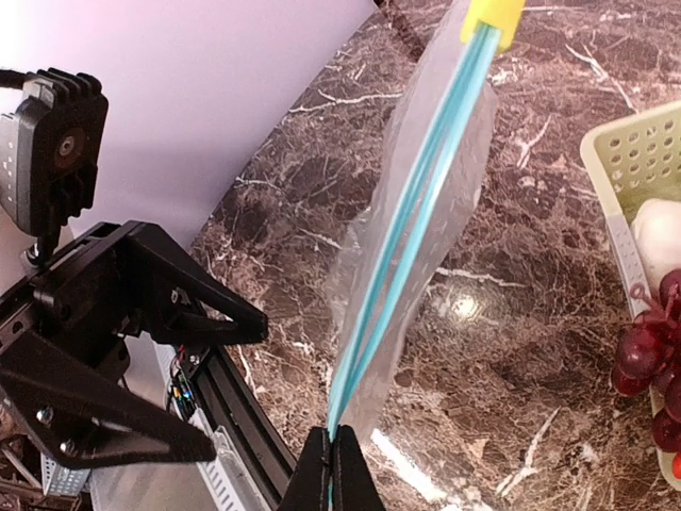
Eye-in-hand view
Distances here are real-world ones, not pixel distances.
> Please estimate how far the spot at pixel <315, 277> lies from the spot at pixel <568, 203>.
about 10.5in
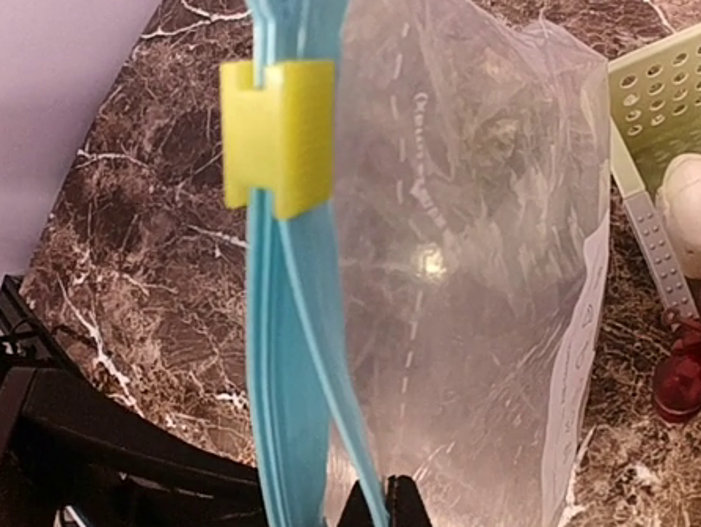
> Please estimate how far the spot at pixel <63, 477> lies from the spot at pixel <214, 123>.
about 15.3in
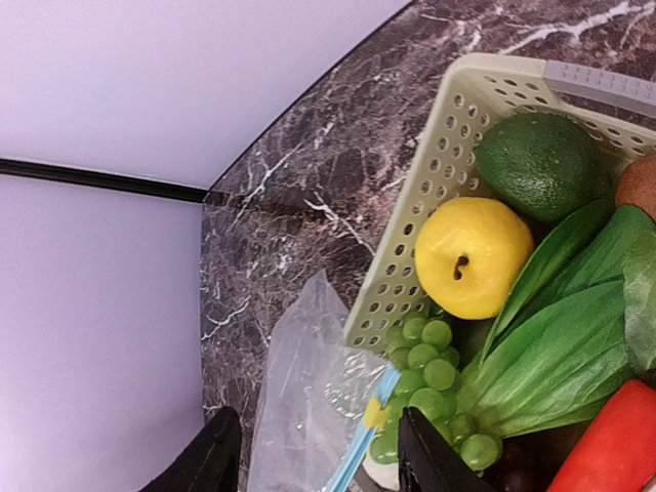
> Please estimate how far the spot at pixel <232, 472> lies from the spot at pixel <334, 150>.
about 15.1in
